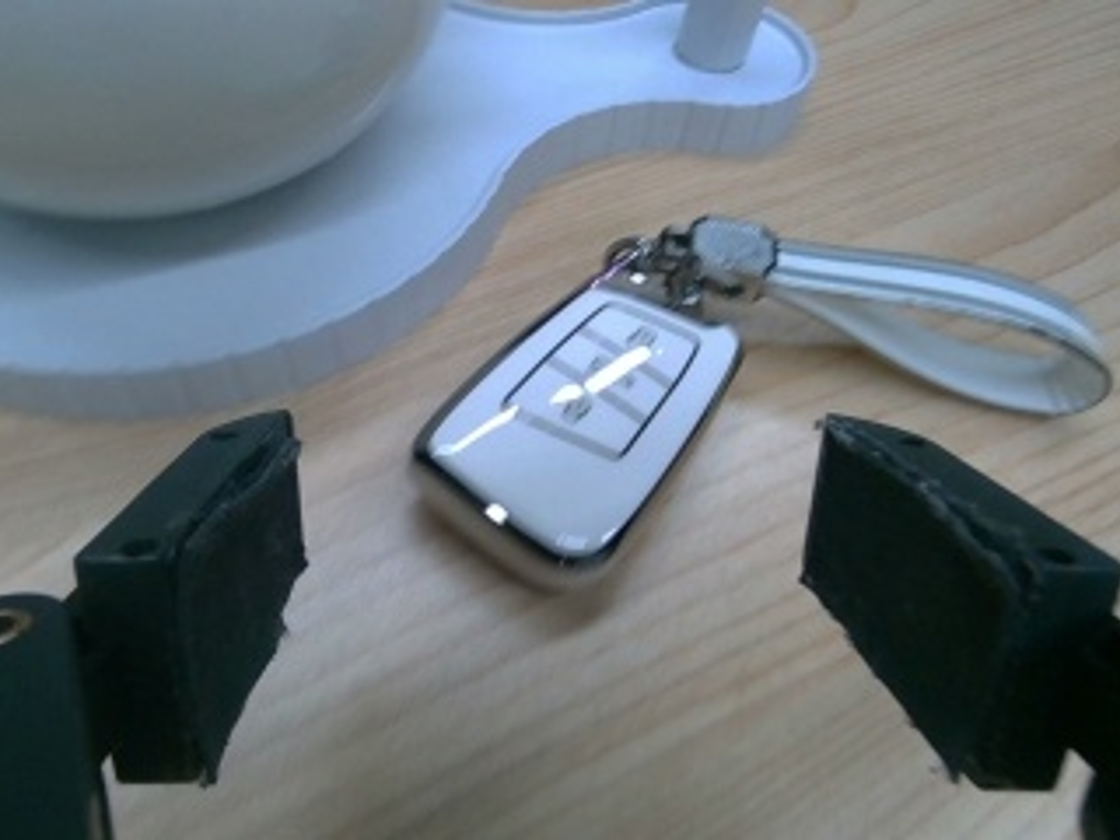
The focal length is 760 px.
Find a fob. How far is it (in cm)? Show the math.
Location: (551, 446)
Edge pixels: (490, 365), (663, 478)
Size in the image = sqrt((663 - 490)^2 + (478 - 365)^2) = 207 px
Physical size: about 3.7 cm
Depth = focal length * physical size / size in the image = 760 * 3.7 / 207 = 13.6 cm
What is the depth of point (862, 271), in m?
0.16
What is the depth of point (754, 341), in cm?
17.3
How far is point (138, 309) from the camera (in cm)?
15.3
